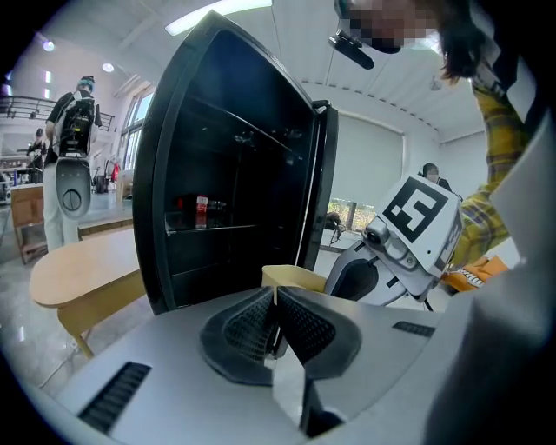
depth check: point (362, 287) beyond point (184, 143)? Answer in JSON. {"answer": false}
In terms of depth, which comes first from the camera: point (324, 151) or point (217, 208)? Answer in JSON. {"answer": "point (324, 151)"}
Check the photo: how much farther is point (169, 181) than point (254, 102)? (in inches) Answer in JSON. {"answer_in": 2.2}
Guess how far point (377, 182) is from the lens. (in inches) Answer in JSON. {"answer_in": 78.8}
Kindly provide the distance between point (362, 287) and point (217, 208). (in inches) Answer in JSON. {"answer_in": 16.2}
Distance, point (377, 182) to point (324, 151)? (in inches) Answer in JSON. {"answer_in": 96.7}
